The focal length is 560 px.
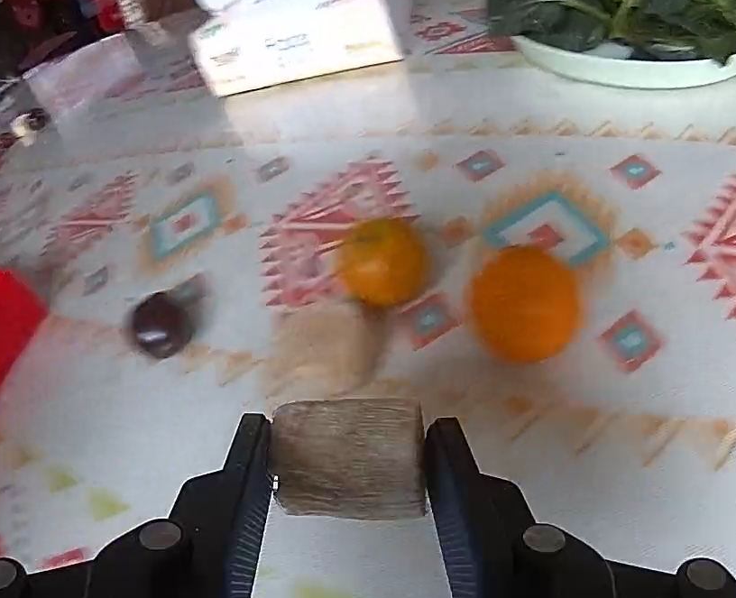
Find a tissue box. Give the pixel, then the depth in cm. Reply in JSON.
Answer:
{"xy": [299, 25], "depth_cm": 32.2}

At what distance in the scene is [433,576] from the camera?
13.5 cm

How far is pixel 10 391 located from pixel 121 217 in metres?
0.127

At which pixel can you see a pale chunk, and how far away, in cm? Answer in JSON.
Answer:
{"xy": [330, 351], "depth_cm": 17.4}

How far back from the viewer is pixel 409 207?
23.7cm

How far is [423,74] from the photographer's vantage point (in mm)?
318

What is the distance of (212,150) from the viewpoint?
32.9 centimetres

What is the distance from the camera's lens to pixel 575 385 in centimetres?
16.0

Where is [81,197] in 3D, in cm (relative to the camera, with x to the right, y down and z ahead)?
(-20.2, -7.1, 35.0)

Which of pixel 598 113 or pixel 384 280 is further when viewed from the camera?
pixel 598 113

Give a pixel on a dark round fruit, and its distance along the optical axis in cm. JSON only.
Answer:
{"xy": [161, 322], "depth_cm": 20.5}

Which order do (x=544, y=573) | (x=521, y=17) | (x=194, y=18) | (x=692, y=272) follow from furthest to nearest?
(x=194, y=18)
(x=521, y=17)
(x=692, y=272)
(x=544, y=573)

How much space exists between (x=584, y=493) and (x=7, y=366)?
0.876ft

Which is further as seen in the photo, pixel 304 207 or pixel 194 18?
pixel 194 18

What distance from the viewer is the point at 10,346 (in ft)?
0.801

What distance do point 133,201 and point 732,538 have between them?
34.0 centimetres

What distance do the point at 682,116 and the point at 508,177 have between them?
9.9 cm

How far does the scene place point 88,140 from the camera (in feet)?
1.399

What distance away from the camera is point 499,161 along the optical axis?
0.794ft

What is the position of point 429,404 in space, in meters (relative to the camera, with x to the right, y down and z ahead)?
(0.019, 0.033, 0.171)
